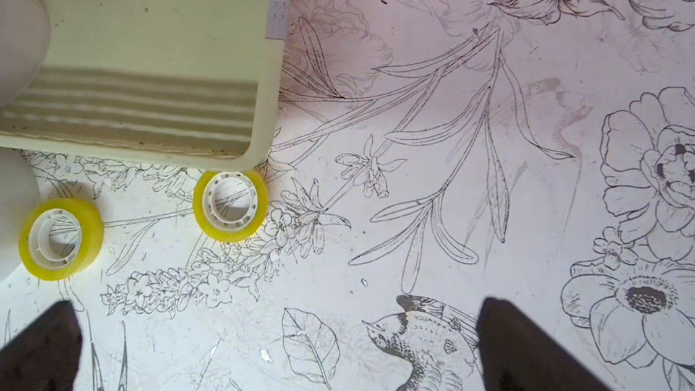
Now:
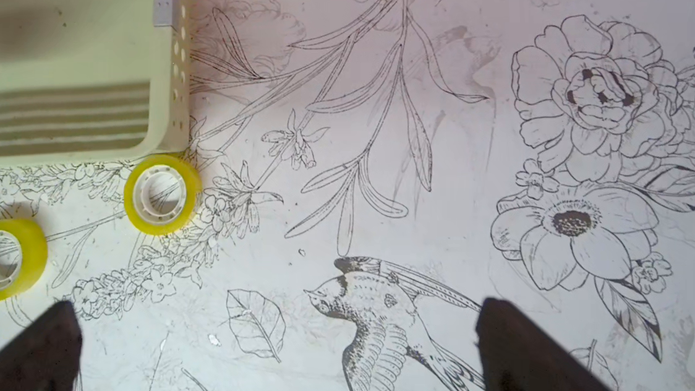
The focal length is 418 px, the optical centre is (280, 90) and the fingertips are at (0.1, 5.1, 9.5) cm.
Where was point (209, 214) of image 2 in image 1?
[274, 227]
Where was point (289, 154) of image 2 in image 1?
[362, 181]
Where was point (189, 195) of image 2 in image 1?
[260, 207]
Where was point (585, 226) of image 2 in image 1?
[659, 305]
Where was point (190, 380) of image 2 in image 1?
out of view
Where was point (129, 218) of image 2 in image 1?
[195, 218]
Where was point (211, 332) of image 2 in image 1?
[264, 347]
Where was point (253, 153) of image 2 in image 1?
[325, 172]
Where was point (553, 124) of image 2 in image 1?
[638, 195]
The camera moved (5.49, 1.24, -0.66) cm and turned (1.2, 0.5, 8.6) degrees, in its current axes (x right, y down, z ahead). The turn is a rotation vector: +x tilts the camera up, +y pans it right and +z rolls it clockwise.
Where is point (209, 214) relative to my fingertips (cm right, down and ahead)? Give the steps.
Same point in image 1: (274, 227)
Lens distortion: small
With the camera's turn undone = (274, 227) rotated by (-1.2, -0.5, -8.6) degrees = (292, 236)
Parallax in x = 292 - 209 = 83 px
Pixels from centre = 292 - 280 = 12 px
Depth = (focal length * move right - pixels from centre * move ahead) / parallax = (418 * 5.49 - 12 * (-0.66)) / 83 = (2294.82 - (-7.92)) / 83 = 2302.74 / 83 = 27.7 cm
Right of the camera ~ -4.7 cm
Down from the camera ~ 7.7 cm
Offset = (right, down, depth) - fingertips = (-4.7, 7.7, 27.7) - (0.1, 5.1, 9.5) = (-4.8, 2.6, 18.2) cm
If I closed now, would that point be between the fingertips? no
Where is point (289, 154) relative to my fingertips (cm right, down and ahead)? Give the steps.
Same point in image 1: (362, 181)
Lens distortion: small
With the camera's turn undone = (362, 181) rotated by (-1.2, -0.5, -8.6) degrees = (372, 177)
Parallax in x = 372 - 289 = 83 px
Pixels from centre = 372 - 280 = 92 px
Depth = (focal length * move right - pixels from centre * move ahead) / parallax = (418 * 5.49 - 92 * (-0.66)) / 83 = (2294.82 - (-60.72)) / 83 = 2355.54 / 83 = 28.4 cm
Right of the camera ~ 0.6 cm
Down from the camera ~ 4.1 cm
Offset = (right, down, depth) - fingertips = (0.6, 4.1, 28.4) - (0.1, 5.1, 9.5) = (0.5, -1.0, 18.9) cm
If I closed now, would that point be between the fingertips? no
